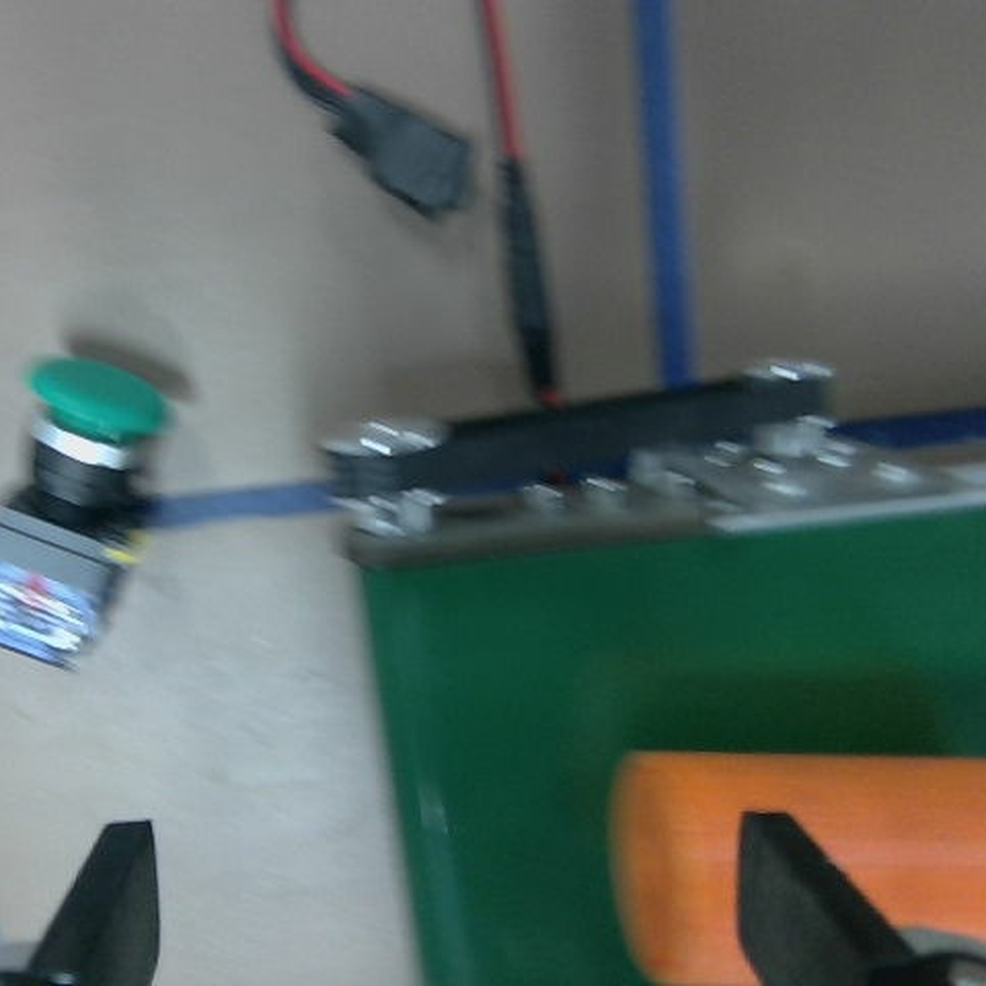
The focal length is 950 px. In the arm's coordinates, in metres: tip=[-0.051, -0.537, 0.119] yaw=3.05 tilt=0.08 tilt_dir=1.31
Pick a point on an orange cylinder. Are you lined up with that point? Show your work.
Orange cylinder: pixel (919, 830)
Spot straight below the gripper: (425, 702)
Offset right in the image ≈ 0.096 m
Offset up in the image ≈ -0.015 m
Image right, in the arm's axes = (cos(yaw), sin(yaw)) = (cos(3.05), sin(3.05)) = (-0.996, 0.091)
Image up, in the arm's axes = (-sin(yaw), cos(yaw)) = (-0.091, -0.996)
Move = offset right * image right + offset up * image up = 0.096 * (-0.996, 0.091) + (-0.015) * (-0.091, -0.996) = (-0.094, 0.024) m
Target = tip + move = (-0.051, -0.537) + (-0.094, 0.024) = (-0.145, -0.513) m
Length of the move = sqrt((-0.094)^2 + 0.024^2) = 0.097 m
Lined up (within 0.02 m)? 0.097 >= 0.02, so no
